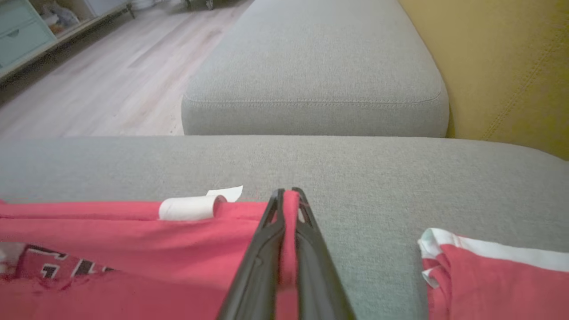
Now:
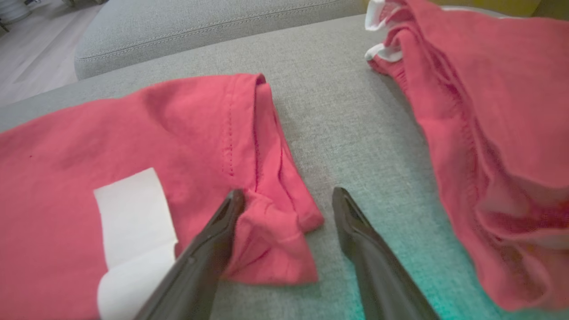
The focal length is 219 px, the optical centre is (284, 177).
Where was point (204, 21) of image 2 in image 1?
[294, 96]
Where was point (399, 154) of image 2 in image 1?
out of view
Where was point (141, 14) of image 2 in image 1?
[244, 75]
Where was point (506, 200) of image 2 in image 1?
out of view
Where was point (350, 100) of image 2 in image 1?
[391, 283]
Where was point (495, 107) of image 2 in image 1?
out of view
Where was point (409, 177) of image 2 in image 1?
out of view
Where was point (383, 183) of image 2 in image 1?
out of view
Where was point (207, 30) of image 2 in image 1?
[294, 105]
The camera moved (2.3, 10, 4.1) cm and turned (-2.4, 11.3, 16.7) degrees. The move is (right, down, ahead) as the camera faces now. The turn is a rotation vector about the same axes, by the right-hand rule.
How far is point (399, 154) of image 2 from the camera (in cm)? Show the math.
In image 1: out of view, so can't triangulate
Estimated depth ~ 11.1 cm
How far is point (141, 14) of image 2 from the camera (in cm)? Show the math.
In image 1: (244, 75)
Lens distortion: too large to triangulate
Estimated depth ~ 36.2 cm
